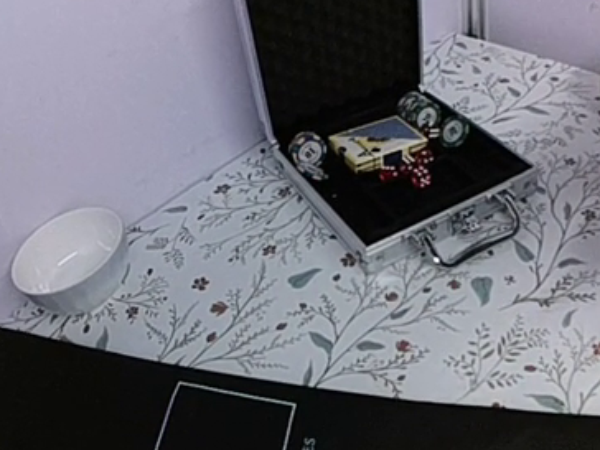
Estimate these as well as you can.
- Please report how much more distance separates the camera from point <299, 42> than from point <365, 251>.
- ~85mm.
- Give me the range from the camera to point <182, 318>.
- ~495mm.
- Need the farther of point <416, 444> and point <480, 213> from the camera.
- Point <480, 213>.
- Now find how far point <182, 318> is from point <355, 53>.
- ~338mm.
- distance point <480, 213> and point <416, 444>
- ~245mm.
